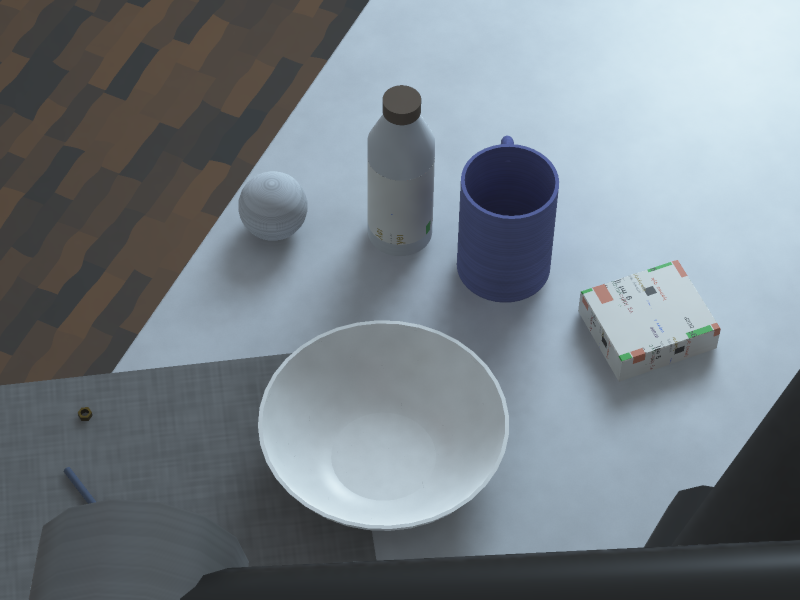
Question: Give me the range from the camera to the bowl at pixel (383, 425). In centimetres, please.
Answer: Around 165 cm

Question: Distance between the box at pixel (648, 320) and the mug at pixel (504, 242) please
In centimetres, please.
Answer: Around 13 cm

Question: please estimate depth for the box at pixel (648, 320)
In centimetres, please.
Answer: Around 169 cm

